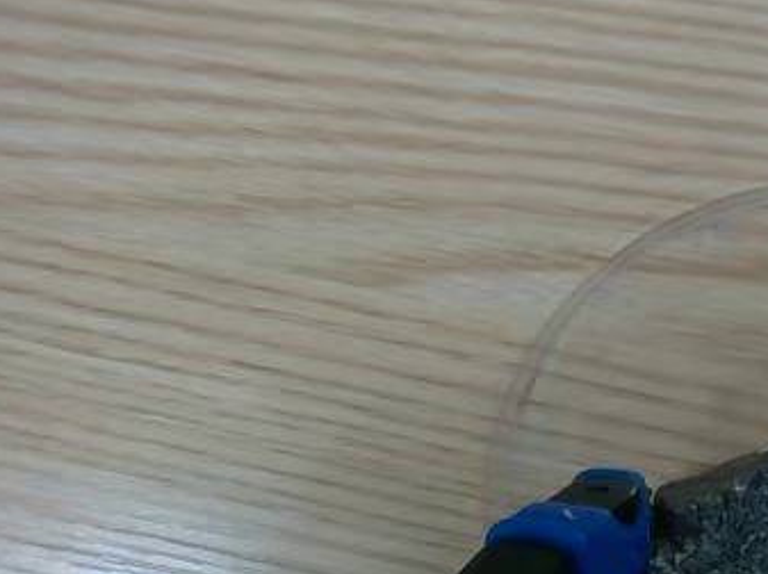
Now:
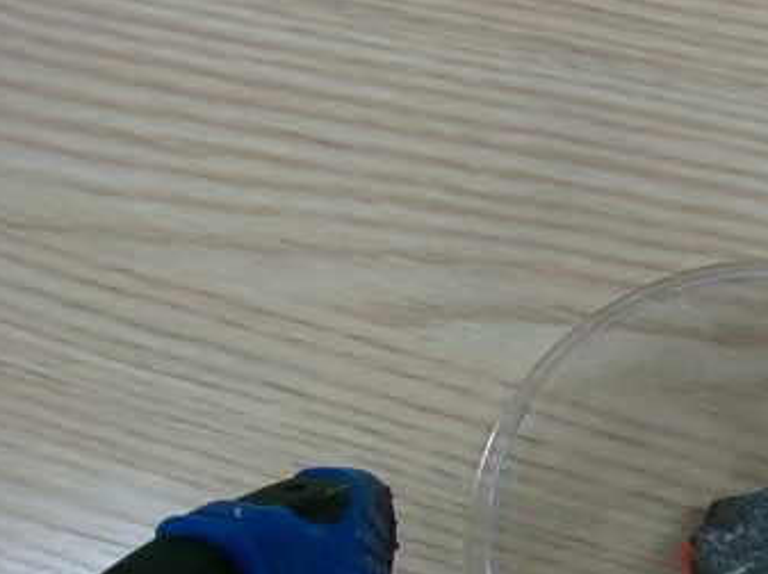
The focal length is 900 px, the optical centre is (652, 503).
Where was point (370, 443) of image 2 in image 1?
[358, 420]
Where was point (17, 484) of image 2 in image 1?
out of view
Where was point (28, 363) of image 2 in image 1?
out of view
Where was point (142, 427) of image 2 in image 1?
[99, 421]
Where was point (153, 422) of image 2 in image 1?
[112, 415]
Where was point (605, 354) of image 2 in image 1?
[616, 301]
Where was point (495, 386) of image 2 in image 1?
[497, 346]
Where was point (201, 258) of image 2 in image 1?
[144, 223]
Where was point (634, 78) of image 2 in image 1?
out of view
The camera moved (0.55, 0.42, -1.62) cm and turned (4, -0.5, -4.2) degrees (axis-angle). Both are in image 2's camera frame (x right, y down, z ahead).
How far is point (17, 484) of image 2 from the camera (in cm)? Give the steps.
Match in image 1: out of view, so can't triangulate
Depth by eye ≈ 16.0 cm
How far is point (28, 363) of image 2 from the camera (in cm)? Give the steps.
Match in image 1: out of view, so can't triangulate
Depth by eye ≈ 15.7 cm
